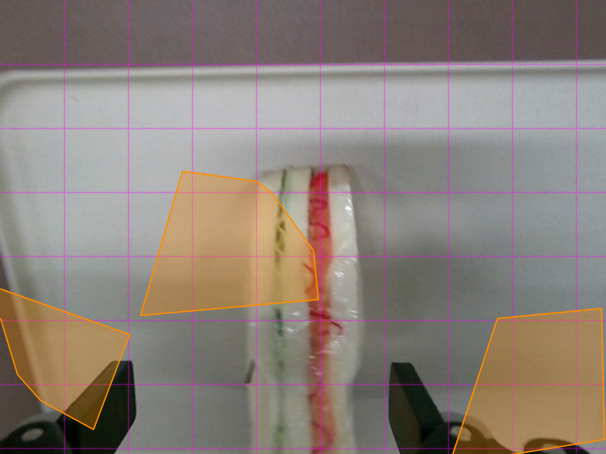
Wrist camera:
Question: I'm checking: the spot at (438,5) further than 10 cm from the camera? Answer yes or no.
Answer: Yes

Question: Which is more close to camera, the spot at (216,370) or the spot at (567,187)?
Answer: The spot at (567,187)

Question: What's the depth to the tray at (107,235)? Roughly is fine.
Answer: 25 cm

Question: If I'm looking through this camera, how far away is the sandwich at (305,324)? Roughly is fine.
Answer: 18 cm

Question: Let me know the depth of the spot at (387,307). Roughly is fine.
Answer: 26 cm

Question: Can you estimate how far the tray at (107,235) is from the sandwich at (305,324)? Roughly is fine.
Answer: 14 cm

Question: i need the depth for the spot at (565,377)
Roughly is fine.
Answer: 27 cm

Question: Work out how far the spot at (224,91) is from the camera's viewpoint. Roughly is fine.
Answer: 22 cm

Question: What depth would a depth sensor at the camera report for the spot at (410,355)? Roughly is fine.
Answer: 27 cm

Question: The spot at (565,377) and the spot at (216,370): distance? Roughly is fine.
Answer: 22 cm

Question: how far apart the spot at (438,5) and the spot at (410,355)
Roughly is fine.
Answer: 20 cm

